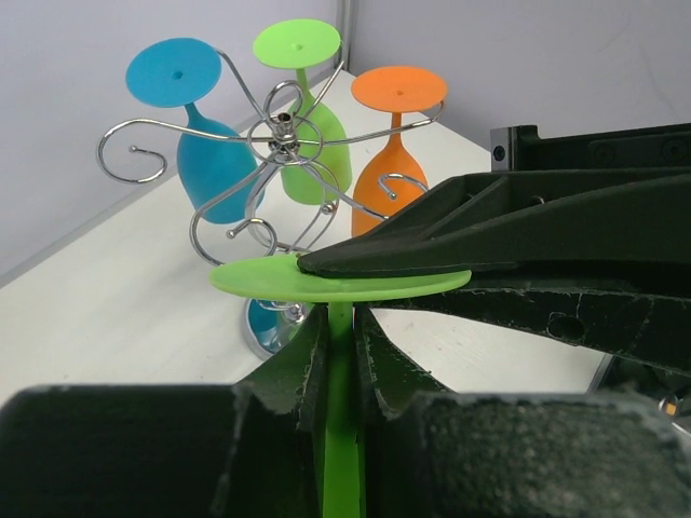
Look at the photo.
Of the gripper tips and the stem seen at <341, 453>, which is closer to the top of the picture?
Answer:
the gripper tips
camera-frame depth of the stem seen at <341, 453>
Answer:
11.3 cm
